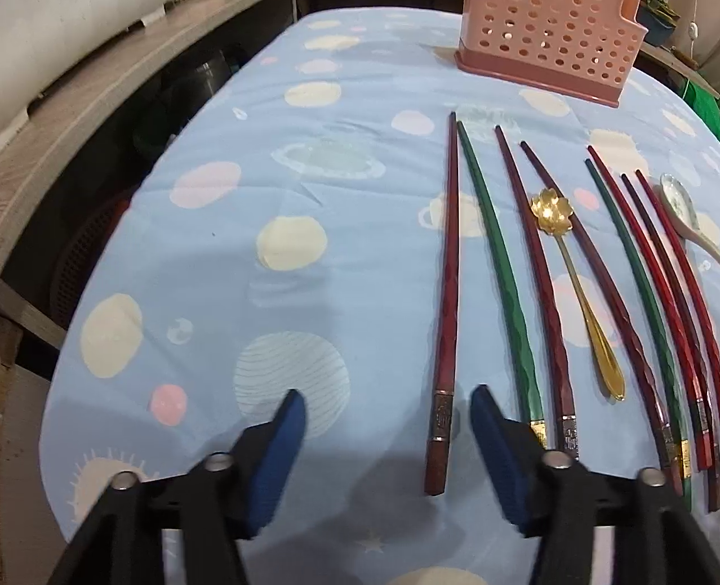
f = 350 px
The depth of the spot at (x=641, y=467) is 10 cm.
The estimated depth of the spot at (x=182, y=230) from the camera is 18 cm.
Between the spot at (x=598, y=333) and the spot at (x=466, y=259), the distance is 8 cm.
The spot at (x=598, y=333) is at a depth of 14 cm.
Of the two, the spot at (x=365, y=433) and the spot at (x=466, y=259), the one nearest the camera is the spot at (x=365, y=433).
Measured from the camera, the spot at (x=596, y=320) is 14 cm away.
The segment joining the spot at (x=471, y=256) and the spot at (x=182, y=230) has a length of 16 cm.
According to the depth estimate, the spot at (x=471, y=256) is 16 cm from the camera.
